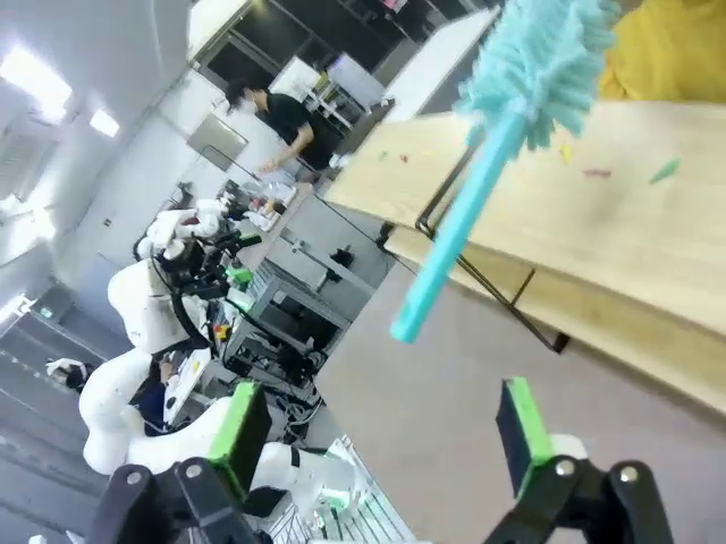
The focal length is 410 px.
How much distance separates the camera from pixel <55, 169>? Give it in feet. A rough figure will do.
10ft
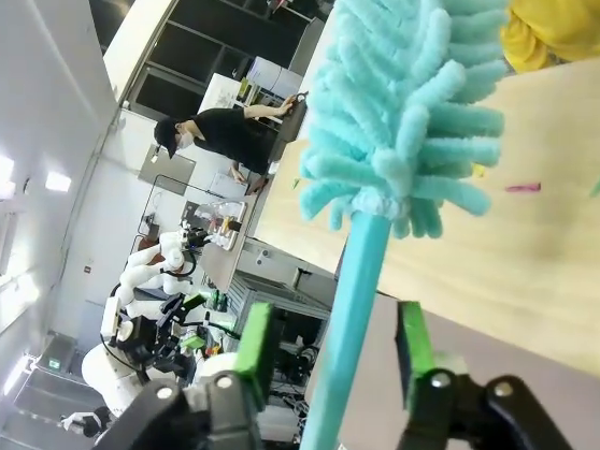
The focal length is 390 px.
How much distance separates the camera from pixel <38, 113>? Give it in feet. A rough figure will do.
9ft
